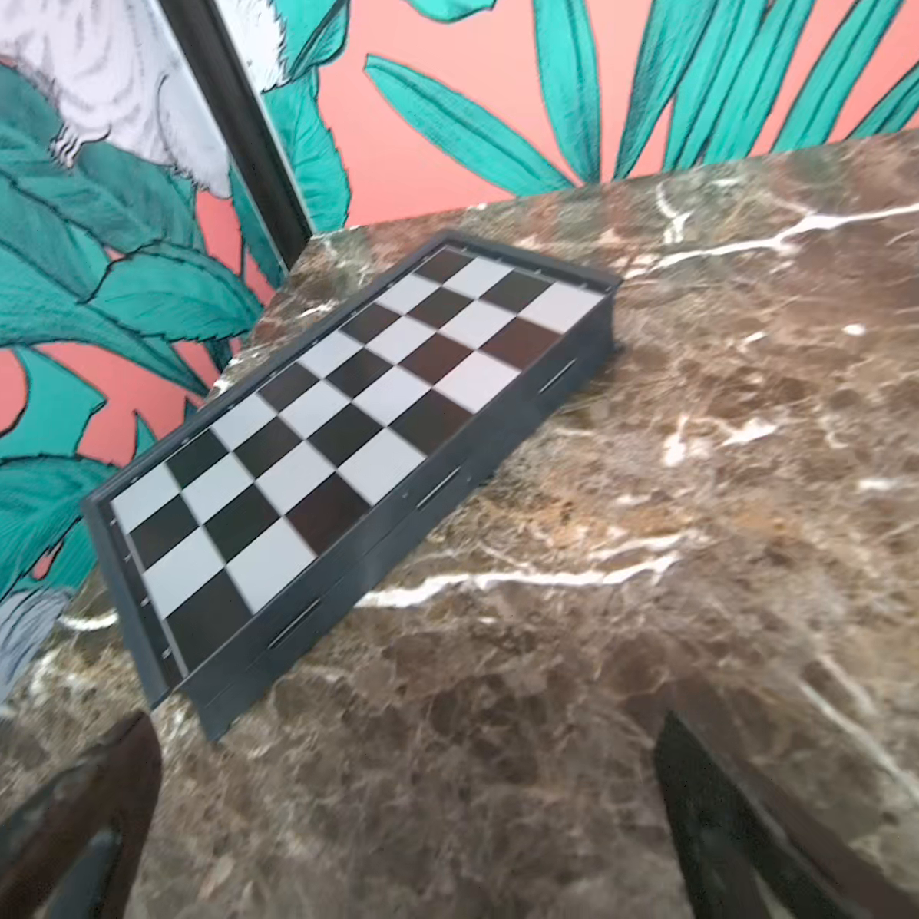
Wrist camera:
how long the folded chessboard is? (in meters) 0.250
